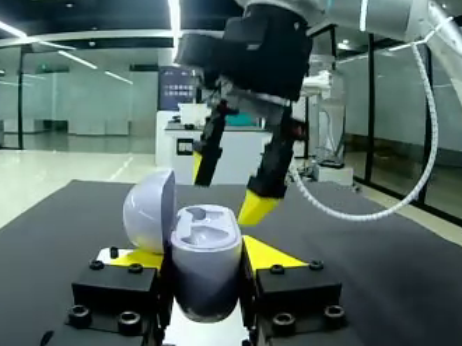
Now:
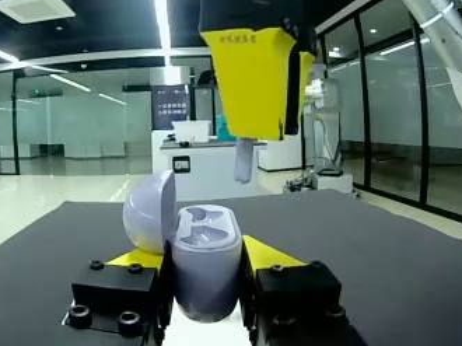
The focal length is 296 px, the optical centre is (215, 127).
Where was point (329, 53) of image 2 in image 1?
[338, 45]
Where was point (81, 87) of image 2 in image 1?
[89, 64]
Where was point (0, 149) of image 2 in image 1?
[4, 123]
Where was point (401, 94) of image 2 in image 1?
[407, 92]
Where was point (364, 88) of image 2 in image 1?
[371, 83]
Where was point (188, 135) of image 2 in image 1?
[193, 118]
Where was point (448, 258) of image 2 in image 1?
[440, 258]
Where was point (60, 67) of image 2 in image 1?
[69, 44]
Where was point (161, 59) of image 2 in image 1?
[170, 40]
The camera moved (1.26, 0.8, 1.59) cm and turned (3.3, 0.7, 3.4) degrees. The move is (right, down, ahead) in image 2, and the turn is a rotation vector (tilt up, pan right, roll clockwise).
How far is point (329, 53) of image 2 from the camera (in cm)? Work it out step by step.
In image 1: (338, 45)
Lens distortion: too large to triangulate
Depth ≈ 424.4 cm
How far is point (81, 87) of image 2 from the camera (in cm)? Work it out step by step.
In image 1: (89, 64)
Lens distortion: too large to triangulate
Depth ≈ 481.4 cm
